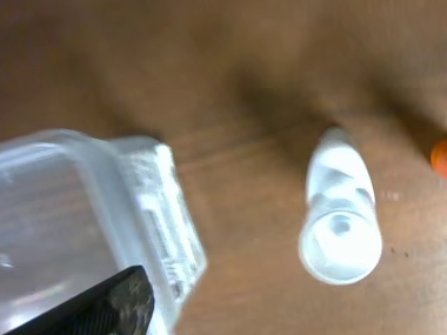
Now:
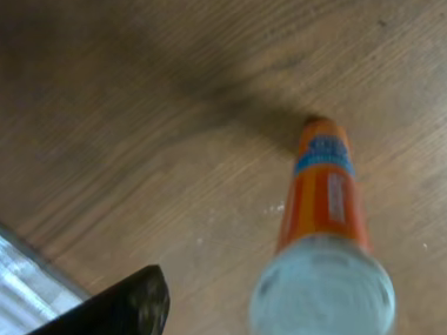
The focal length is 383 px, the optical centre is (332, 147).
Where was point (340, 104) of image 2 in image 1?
out of view
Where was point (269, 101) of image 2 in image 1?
[425, 112]
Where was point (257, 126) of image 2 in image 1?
[408, 126]
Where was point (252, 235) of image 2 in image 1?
hidden
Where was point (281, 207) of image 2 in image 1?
[397, 196]
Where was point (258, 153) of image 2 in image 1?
[399, 146]
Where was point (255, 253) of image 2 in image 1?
hidden
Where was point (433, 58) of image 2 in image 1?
out of view
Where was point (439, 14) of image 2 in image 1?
out of view
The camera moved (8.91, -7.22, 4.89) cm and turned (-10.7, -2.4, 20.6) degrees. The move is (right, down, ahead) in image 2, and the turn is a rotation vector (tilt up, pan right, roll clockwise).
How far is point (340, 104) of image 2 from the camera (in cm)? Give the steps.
Match in image 1: out of view, so can't triangulate
Estimated depth ≈ 21.0 cm
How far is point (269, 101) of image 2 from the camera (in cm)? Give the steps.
Match in image 1: (425, 112)
Lens distortion: small
With the camera's turn undone = (425, 112) rotated by (10.7, 2.4, -20.6) degrees = (414, 3)
Parallax in x = 414 - 269 = 145 px
Pixels from centre = 414 - 332 = 82 px
Depth = (focal length × move right - pixels from centre × move ahead) / parallax = (383 × 8.91 - 82 × 4.89) / 145 = (3412.53 - 400.98) / 145 = 3011.55 / 145 = 20.8 cm
